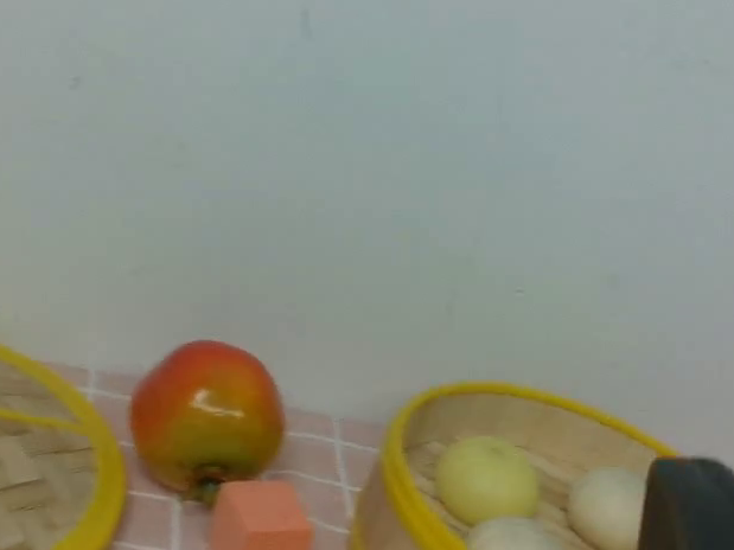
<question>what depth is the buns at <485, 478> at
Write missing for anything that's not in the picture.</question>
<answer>~0.547 m.</answer>
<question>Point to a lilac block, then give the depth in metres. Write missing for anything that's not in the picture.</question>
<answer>missing</answer>
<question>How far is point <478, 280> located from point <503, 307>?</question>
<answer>~0.026 m.</answer>
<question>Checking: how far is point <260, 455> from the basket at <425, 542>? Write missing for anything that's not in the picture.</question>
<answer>~0.096 m.</answer>
